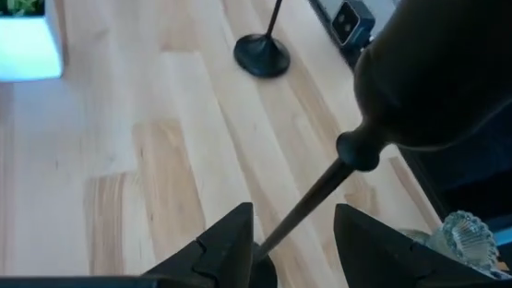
Q: Does the ray from the fingers go within 30 mm of the tall black holder near (262, 57)?
A: No.
Q: If we only count the gripper's forward direction, how far is the tall black holder near (262, 57) from the fingertips?
A: About 270 mm.
